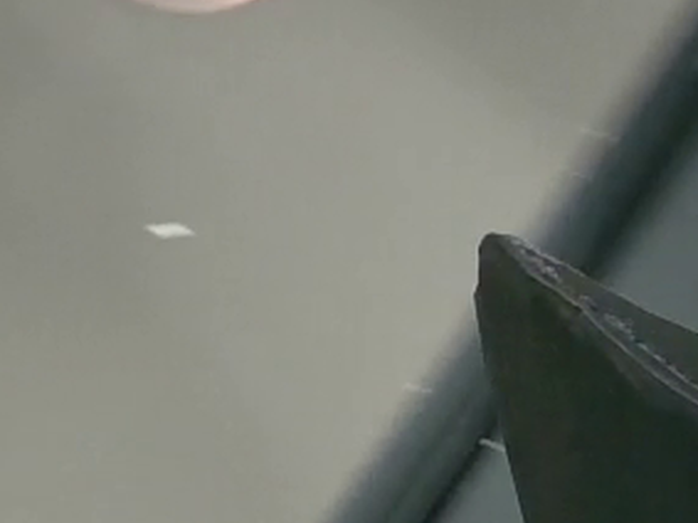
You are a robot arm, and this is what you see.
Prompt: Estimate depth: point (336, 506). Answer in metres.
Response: 0.377

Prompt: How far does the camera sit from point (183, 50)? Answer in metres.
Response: 0.327

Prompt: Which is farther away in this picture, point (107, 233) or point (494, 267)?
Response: point (107, 233)

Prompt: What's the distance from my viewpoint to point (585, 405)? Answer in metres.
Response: 0.114

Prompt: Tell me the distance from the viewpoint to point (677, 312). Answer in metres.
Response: 0.441

